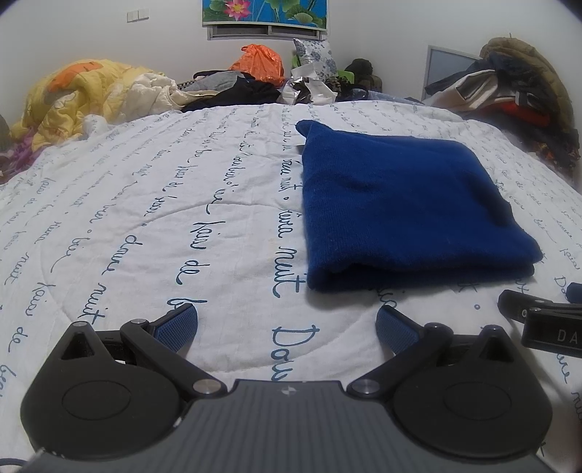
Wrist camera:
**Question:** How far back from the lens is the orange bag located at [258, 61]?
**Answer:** 50.7 in

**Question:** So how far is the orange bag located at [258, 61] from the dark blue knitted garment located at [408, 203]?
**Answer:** 59.7 in

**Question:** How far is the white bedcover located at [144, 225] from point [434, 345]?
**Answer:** 9.2 in

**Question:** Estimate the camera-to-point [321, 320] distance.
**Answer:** 5.8 in

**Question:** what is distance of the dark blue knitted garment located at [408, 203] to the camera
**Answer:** 7.6 in

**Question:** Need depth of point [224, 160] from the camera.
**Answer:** 13.1 in

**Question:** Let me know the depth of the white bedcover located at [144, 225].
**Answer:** 8.6 in

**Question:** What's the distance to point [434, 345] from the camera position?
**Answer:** 3.0 in

